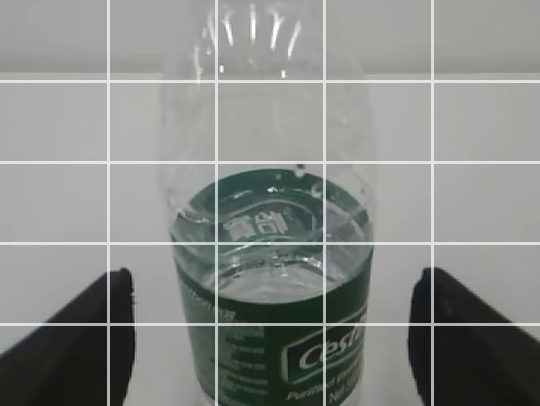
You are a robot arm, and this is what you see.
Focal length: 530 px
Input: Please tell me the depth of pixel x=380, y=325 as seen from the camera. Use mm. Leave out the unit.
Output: 226
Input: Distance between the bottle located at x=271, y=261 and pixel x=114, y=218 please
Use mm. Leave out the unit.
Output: 178
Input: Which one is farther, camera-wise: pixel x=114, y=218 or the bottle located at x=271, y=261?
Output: pixel x=114, y=218
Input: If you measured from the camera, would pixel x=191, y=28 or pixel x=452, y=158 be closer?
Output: pixel x=452, y=158
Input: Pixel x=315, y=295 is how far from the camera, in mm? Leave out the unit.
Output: 137
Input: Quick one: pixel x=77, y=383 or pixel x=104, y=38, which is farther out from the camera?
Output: pixel x=104, y=38
